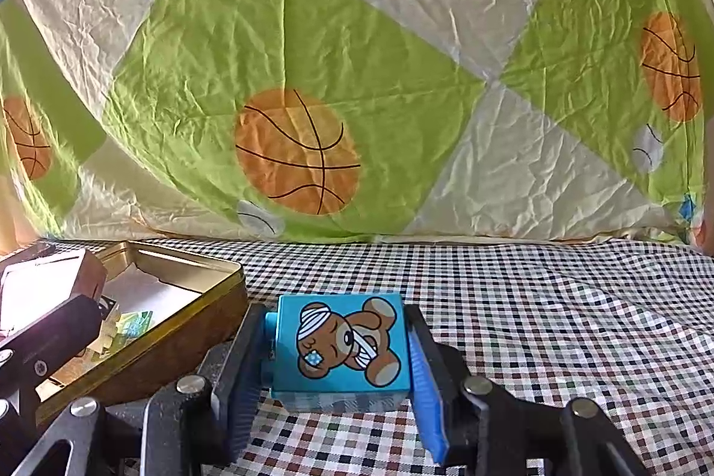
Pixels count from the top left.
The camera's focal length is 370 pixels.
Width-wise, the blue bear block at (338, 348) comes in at 1.5 inches.
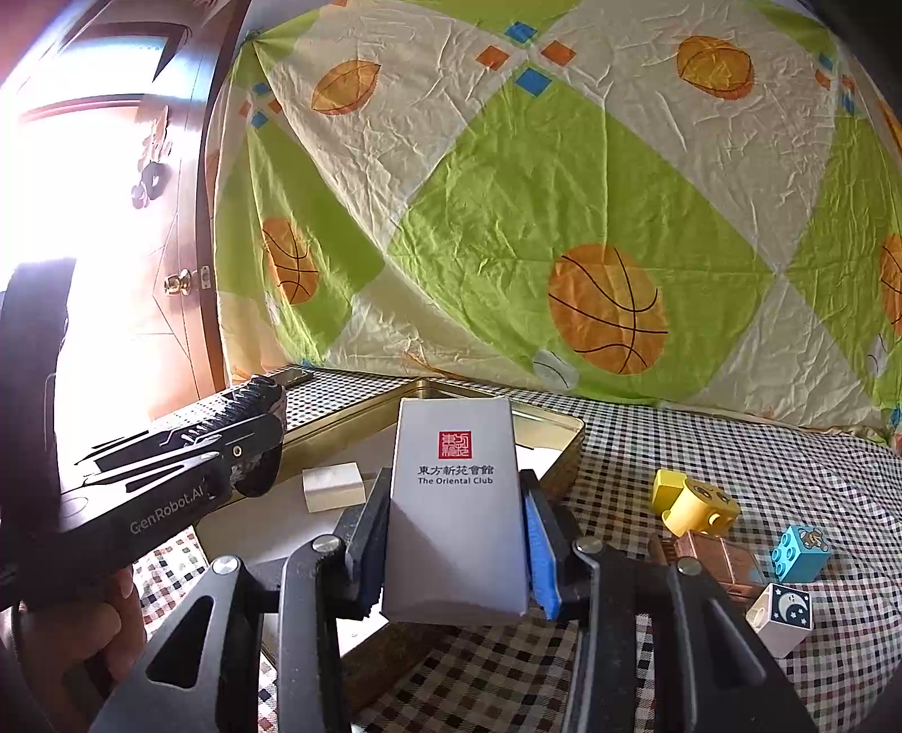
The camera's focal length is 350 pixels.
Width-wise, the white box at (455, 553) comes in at 1.6 inches.
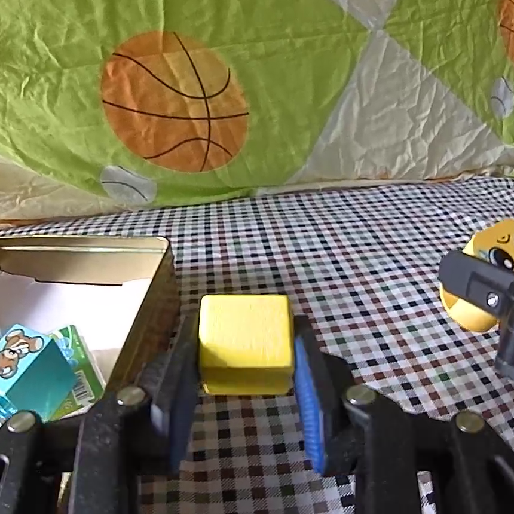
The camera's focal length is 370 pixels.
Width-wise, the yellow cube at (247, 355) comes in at 1.1 inches.
